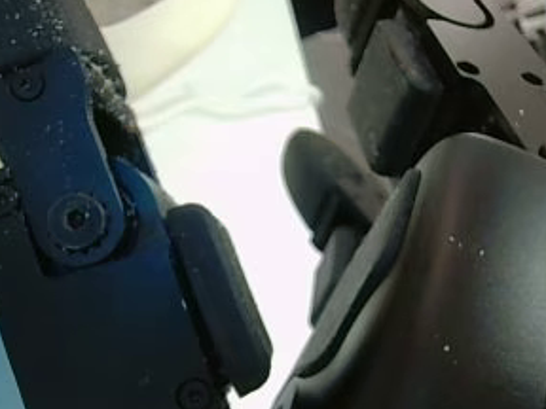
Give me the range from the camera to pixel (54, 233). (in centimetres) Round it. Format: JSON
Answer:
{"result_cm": 7}
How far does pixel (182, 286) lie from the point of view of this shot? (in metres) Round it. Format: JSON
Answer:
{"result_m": 0.07}
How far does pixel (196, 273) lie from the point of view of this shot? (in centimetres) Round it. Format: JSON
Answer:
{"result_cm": 7}
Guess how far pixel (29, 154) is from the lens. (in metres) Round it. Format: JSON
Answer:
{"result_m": 0.07}
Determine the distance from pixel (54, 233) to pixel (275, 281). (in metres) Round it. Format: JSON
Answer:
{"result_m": 0.43}
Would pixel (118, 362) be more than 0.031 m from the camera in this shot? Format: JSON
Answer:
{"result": true}
